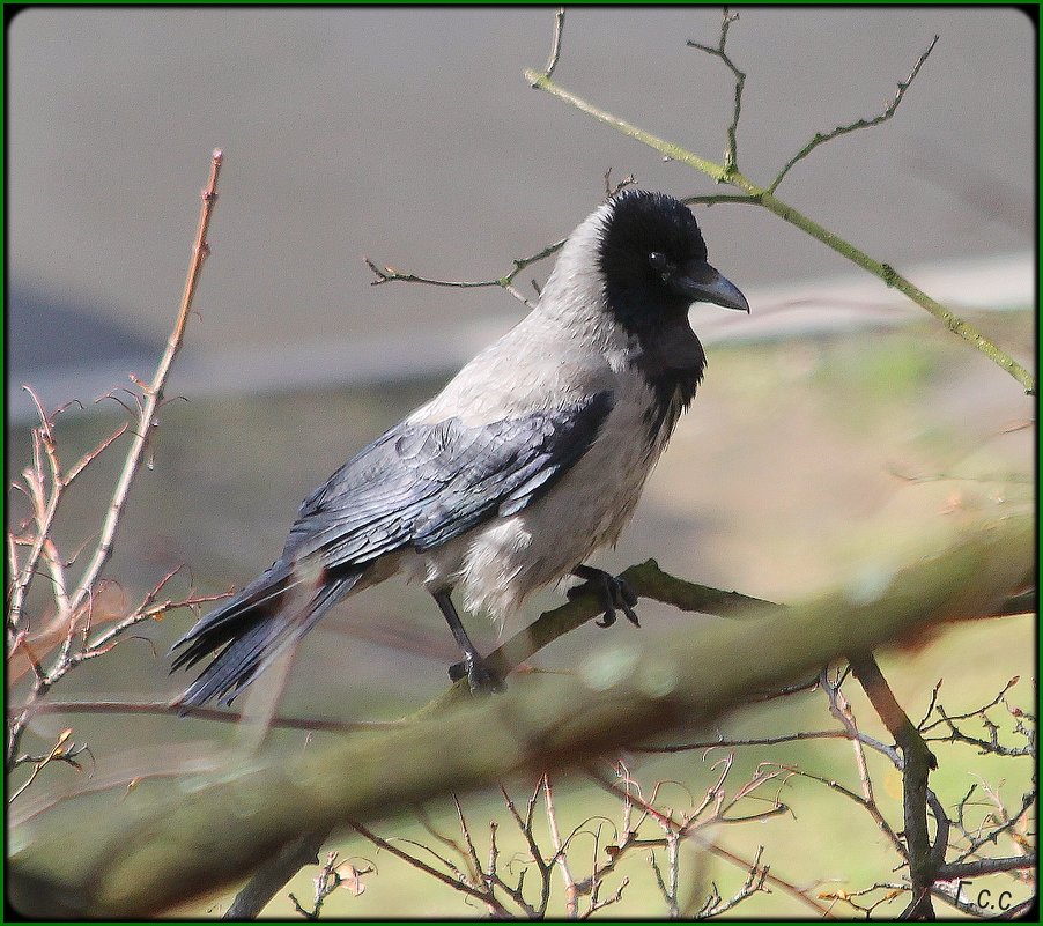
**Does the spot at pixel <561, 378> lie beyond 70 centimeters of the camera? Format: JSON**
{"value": true}

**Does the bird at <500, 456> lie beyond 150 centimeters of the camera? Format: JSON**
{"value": false}

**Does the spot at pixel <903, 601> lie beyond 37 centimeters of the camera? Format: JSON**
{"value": true}

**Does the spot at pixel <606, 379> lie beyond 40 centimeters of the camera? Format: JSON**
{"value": true}

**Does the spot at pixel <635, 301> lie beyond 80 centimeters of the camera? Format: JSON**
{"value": true}

